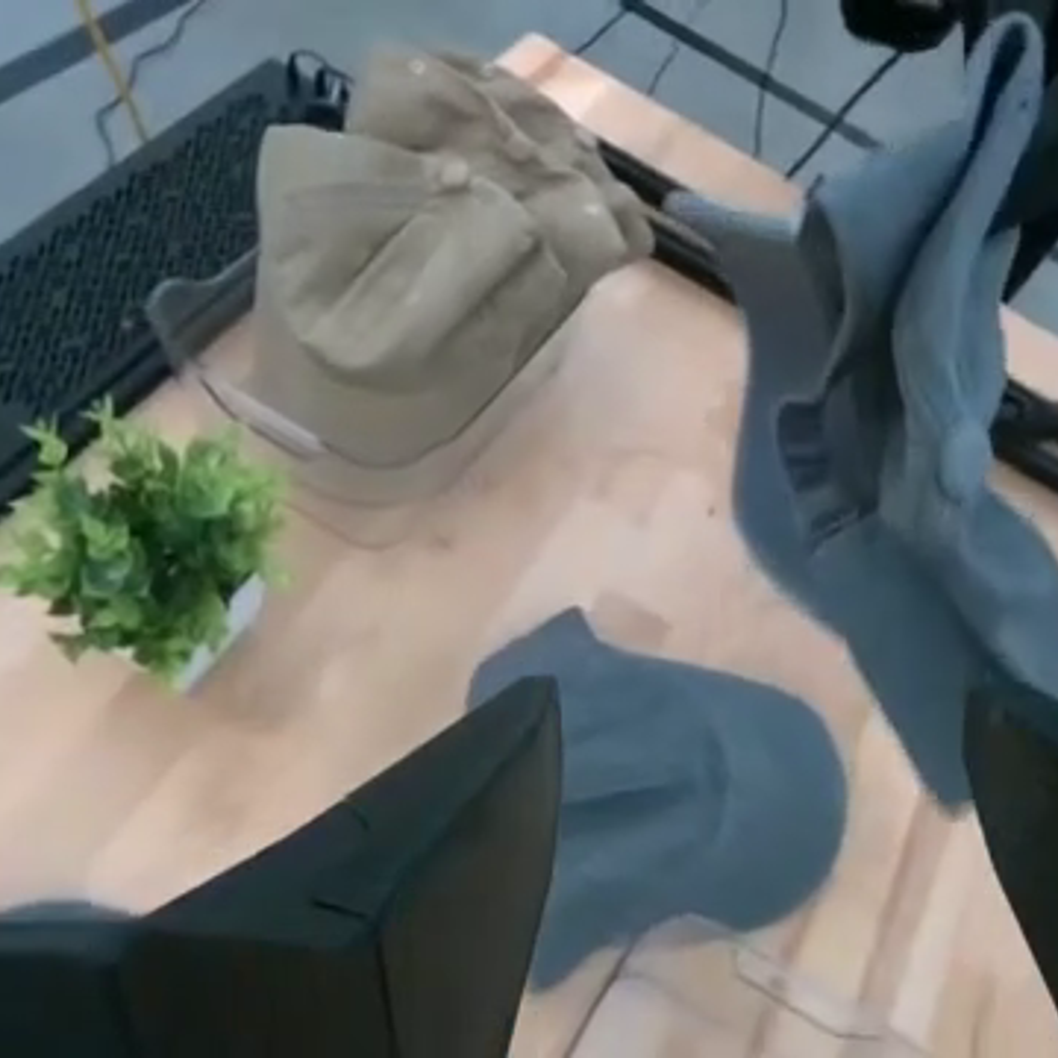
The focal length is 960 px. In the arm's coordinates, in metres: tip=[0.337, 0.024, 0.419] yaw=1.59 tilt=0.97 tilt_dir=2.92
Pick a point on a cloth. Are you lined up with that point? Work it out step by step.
Cloth: at (880, 530)
Where the gripper would land if lowered vertically: (395, 1051)
Offset right in the image ≈ 0.075 m
Offset up in the image ≈ 0.092 m
Image right, in the arm's axes = (cos(yaw), sin(yaw)) = (cos(1.59), sin(1.59)) = (-0.019, 1.000)
Image up, in the arm's axes = (-sin(yaw), cos(yaw)) = (-1.000, -0.019)
Move = offset right × image right + offset up × image up = 0.075 × (-0.019, 1.000) + 0.092 × (-1.000, -0.019) = (-0.093, 0.073) m
Target = tip + move = (0.337, 0.024) + (-0.093, 0.073) = (0.244, 0.097) m
Distance to move = √((-0.093)² + 0.073²) = 0.118 m
Lined up (within 0.02 m)? 0.118 ≥ 0.02, so no
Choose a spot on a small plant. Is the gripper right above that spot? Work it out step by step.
Small plant: at (136, 542)
Where the gripper would land if lowered vertically: (395, 1051)
Offset right in the image ≈ -0.144 m
Offset up in the image ≈ 0.170 m
Image right, in the arm's axes = (cos(yaw), sin(yaw)) = (cos(1.59), sin(1.59)) = (-0.019, 1.000)
Image up, in the arm's axes = (-sin(yaw), cos(yaw)) = (-1.000, -0.019)
Move = offset right × image right + offset up × image up = -0.144 × (-0.019, 1.000) + 0.170 × (-1.000, -0.019) = (-0.167, -0.147) m
Target = tip + move = (0.337, 0.024) + (-0.167, -0.147) = (0.170, -0.123) m
Distance to move = √((-0.167)² + (-0.147)²) = 0.222 m
Lined up (within 0.02 m)? 0.222 ≥ 0.02, so no
